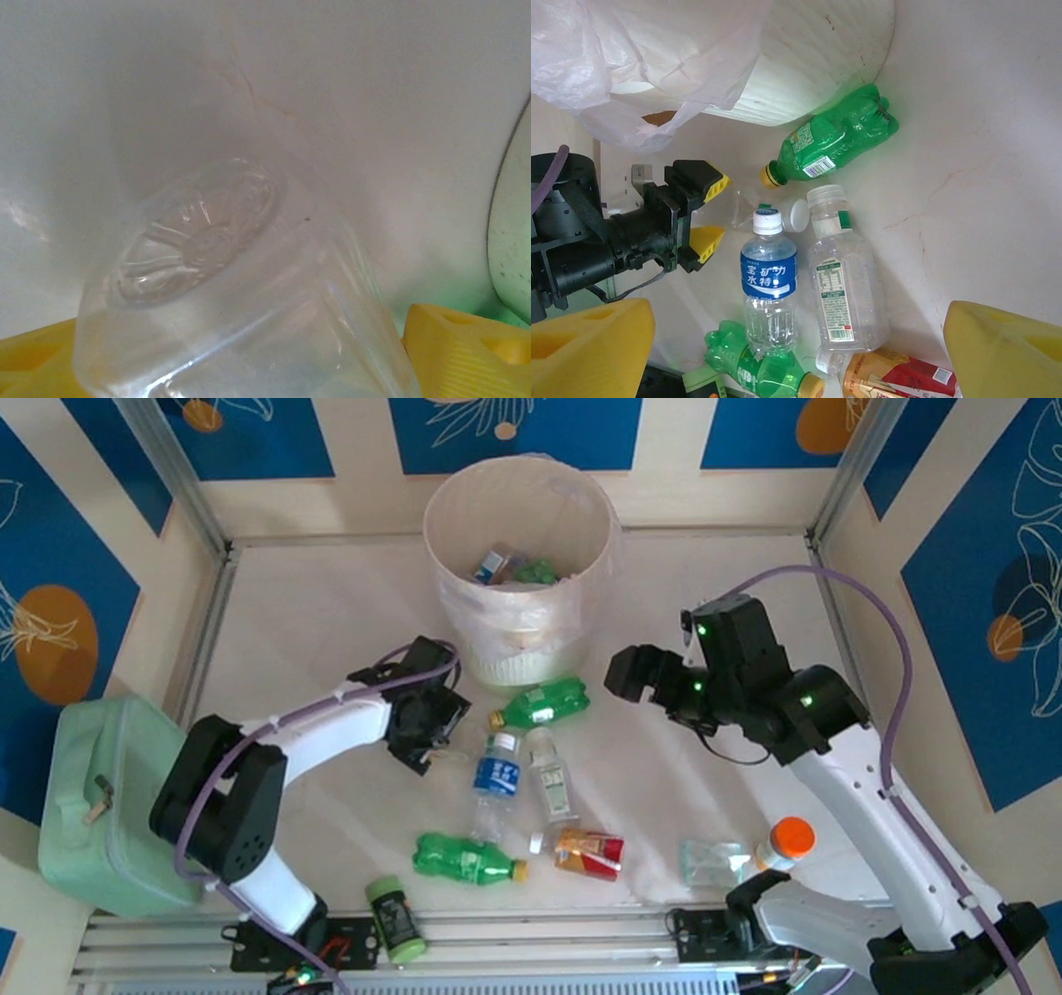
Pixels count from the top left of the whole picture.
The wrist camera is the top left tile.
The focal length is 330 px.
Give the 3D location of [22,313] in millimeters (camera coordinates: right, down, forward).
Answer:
(-73, 34, 97)

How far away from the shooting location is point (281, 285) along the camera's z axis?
0.371 feet

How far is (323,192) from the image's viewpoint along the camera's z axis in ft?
0.382

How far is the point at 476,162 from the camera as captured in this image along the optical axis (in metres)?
0.137

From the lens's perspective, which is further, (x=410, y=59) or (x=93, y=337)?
(x=410, y=59)

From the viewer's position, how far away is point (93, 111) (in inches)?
3.30

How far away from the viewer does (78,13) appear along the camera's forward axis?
7.6 cm

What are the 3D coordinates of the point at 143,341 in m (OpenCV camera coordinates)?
(-0.033, 0.039, 0.088)

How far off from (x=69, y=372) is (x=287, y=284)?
6.8 centimetres

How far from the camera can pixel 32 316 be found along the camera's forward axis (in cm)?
9.9

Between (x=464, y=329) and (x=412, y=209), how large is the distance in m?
0.069

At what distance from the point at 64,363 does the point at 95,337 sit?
11 millimetres

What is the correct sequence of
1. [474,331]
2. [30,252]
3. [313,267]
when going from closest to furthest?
[474,331] → [30,252] → [313,267]

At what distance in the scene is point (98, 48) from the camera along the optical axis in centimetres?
7.9

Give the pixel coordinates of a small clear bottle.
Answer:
(195, 241)

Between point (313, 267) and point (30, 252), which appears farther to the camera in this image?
point (313, 267)

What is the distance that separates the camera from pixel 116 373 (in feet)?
0.268
